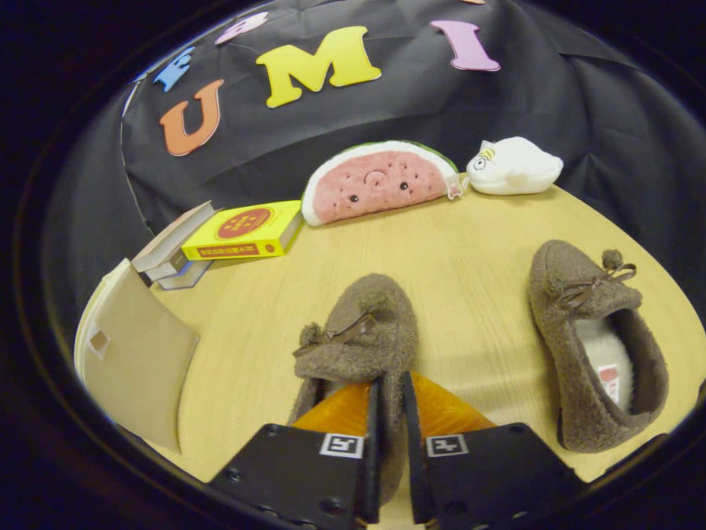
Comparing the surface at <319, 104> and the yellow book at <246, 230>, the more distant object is the surface at <319, 104>.
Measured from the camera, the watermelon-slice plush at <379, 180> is 39.5 cm away.
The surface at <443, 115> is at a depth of 53.1 cm.
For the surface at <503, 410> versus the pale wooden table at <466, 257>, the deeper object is the pale wooden table at <466, 257>.
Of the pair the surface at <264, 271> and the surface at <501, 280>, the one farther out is the surface at <264, 271>.
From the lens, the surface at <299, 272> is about 33.7 cm away.
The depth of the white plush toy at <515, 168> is 32.2 cm.
